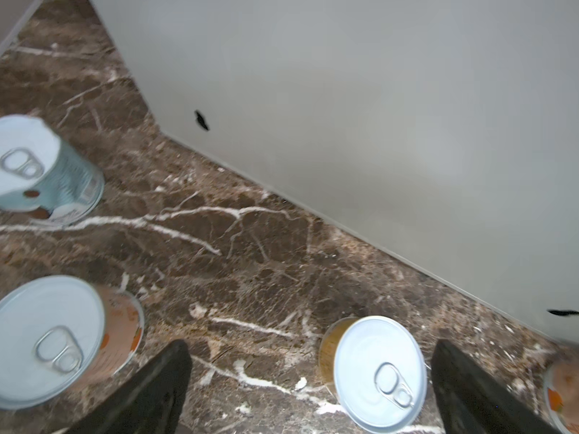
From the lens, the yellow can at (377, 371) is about 18.5 cm away.
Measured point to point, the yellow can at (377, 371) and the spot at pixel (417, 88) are 18.6 cm apart.
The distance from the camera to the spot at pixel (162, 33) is 17.7 cm.
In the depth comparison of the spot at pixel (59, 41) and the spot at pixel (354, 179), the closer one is the spot at pixel (354, 179).
